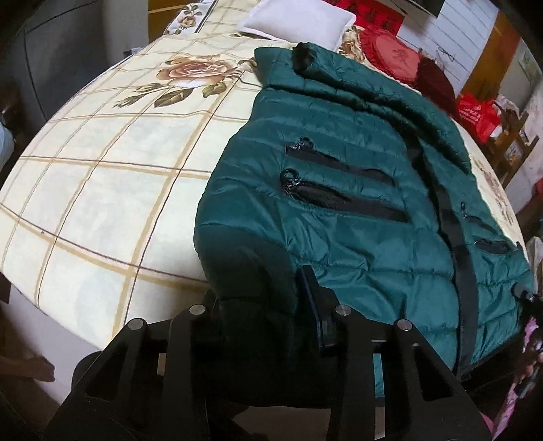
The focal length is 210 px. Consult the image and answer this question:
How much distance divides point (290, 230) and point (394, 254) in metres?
0.08

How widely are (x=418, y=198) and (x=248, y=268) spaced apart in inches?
6.98

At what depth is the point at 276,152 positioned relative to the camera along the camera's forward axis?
0.16 m

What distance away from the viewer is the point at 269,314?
0.09 meters

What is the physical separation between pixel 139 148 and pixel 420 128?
405 millimetres

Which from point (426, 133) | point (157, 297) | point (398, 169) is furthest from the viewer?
point (426, 133)

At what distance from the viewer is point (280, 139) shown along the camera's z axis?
0.570 feet

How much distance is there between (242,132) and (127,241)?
132 mm

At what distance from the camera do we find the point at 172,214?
15.7cm

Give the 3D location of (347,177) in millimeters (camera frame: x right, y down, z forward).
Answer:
(67, -38, 167)

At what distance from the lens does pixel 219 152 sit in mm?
199

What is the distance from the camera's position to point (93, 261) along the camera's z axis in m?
0.12

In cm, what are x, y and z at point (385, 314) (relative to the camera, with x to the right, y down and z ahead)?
(7.5, 5.9, 10.9)

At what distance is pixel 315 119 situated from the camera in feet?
0.69

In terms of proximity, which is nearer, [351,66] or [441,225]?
[441,225]

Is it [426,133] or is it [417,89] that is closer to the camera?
[426,133]

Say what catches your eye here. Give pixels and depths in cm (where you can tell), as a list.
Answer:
- pale pillow (298,20)
- red heart cushion (390,57)
- dark green quilted jacket (356,210): 14.9 cm
- cream sheet (108,183): 16.0 cm

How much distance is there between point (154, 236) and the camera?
14.5cm
